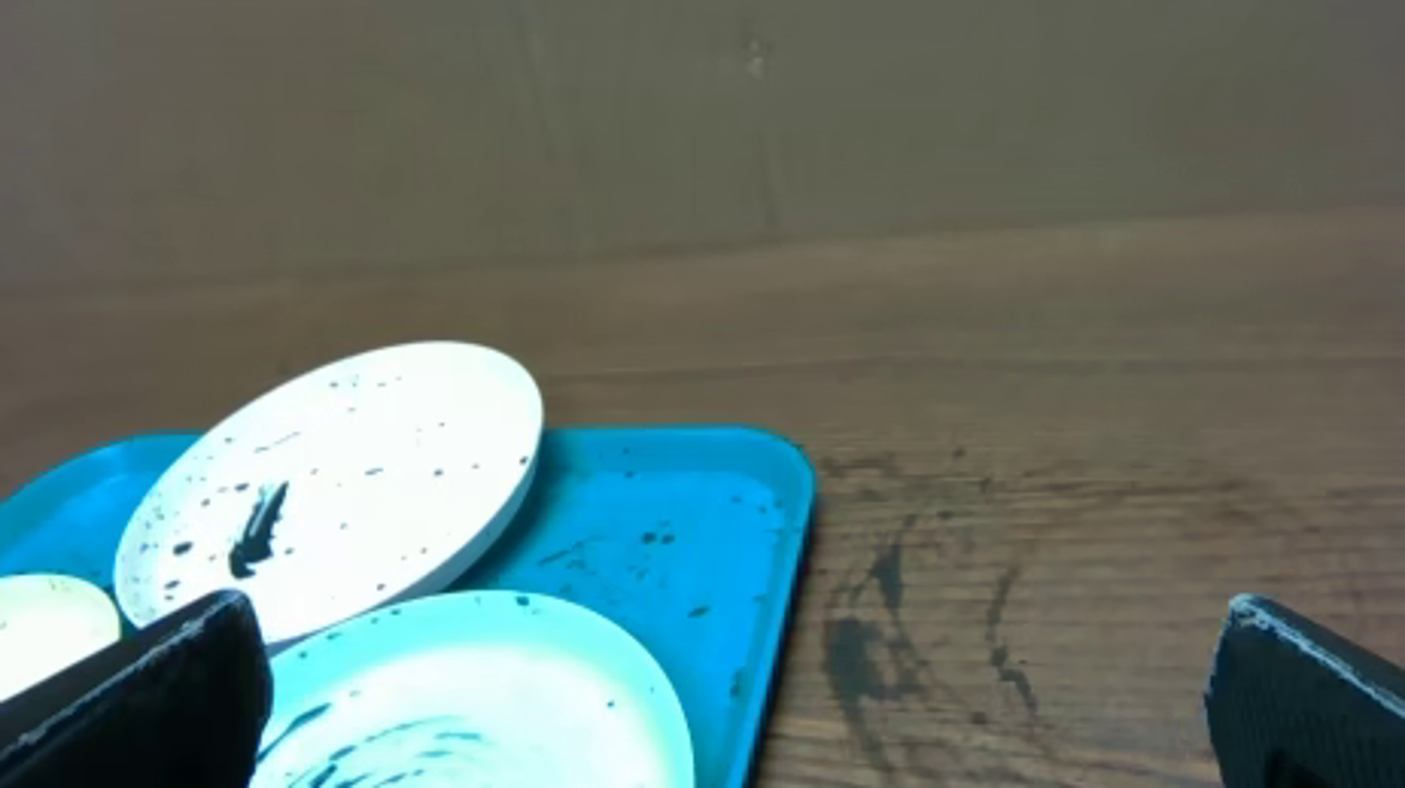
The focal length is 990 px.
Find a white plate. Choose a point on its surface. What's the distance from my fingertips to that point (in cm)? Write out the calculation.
Where the fingertips would meet: at (731, 647), depth ≈ 9.5 cm
White plate: at (333, 503), depth ≈ 43.6 cm
Forward = object depth - fingertip depth = 43.6 - 9.5 = 34.1 cm
Right of the fingertips ≈ -17.7 cm
Down from the fingertips ≈ 6.2 cm
Total distance = sqrt(forward^2 + right^2 + down^2) = sqrt(34.1^2 + (-17.7)^2 + 6.2^2) = 38.9 cm
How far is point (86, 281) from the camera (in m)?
0.830
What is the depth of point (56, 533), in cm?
47.9
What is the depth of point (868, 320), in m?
0.523
